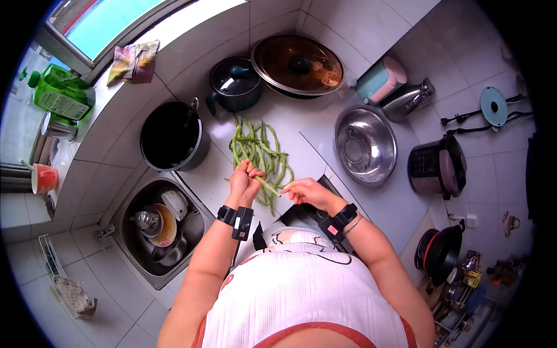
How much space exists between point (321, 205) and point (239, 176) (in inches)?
8.26

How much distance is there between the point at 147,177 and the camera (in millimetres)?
585

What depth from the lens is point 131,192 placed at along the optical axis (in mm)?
574

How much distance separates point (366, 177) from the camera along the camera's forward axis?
25.48 inches

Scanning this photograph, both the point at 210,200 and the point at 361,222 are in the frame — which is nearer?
the point at 361,222

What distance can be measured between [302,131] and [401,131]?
0.52 metres

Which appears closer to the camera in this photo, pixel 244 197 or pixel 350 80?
pixel 244 197

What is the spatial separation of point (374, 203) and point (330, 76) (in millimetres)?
533

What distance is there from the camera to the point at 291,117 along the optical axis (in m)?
0.64

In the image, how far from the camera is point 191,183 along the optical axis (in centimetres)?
61.9

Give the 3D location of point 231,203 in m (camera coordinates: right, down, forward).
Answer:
(-0.082, 0.055, 0.389)

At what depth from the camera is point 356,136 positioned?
0.67m

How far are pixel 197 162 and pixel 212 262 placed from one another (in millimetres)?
389

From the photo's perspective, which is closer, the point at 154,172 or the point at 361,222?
the point at 361,222

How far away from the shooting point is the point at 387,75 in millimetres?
476

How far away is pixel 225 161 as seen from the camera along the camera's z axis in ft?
2.02

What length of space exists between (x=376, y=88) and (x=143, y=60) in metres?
0.79

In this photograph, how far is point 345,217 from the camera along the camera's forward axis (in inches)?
14.61

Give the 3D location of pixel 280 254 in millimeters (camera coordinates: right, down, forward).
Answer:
(21, 126, 279)

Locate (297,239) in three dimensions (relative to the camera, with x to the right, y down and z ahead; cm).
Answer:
(7.4, 15.4, 42.8)

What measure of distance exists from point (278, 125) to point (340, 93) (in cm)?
26.8
